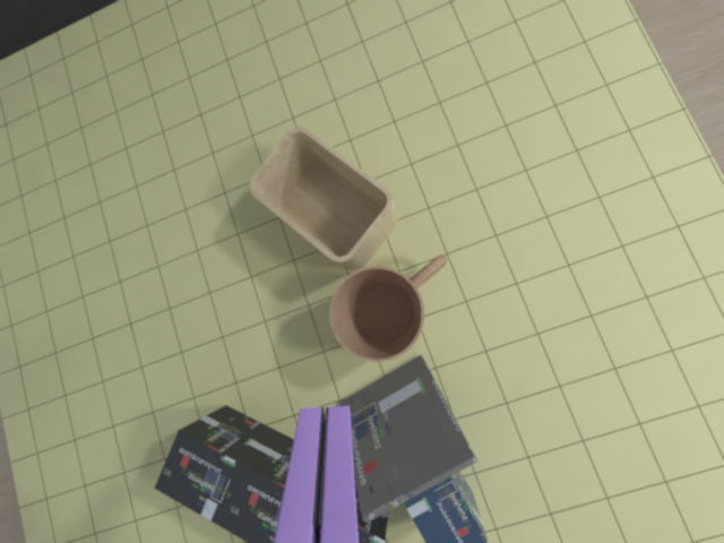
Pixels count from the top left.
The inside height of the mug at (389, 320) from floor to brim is 8.0 cm.
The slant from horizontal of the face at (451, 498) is 0°.
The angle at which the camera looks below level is 80°.
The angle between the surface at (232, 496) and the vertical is 90°.
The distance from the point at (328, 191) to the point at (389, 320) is 16.1 cm.
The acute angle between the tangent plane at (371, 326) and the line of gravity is 90°.
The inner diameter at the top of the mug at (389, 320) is 7.7 cm.
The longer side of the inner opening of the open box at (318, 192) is 11.7 cm.
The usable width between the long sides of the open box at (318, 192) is 7.3 cm.
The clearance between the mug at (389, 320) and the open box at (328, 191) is 1.3 cm.
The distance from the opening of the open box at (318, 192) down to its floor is 7.2 cm.
